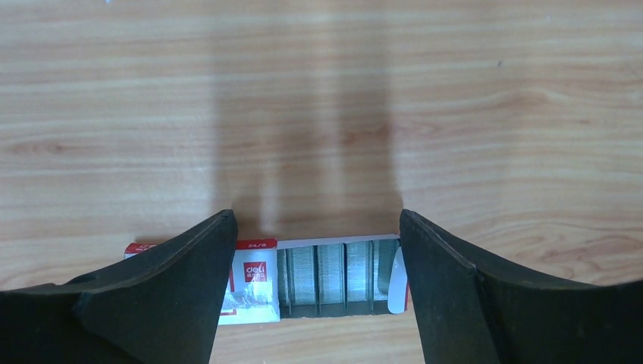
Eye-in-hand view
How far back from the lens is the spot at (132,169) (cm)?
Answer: 14.3 cm.
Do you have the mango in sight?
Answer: No.
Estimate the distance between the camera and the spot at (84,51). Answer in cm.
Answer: 13.0 cm.
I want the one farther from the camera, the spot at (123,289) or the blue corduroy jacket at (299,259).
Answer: I'd need a view that shows the blue corduroy jacket, and this one doesn't.
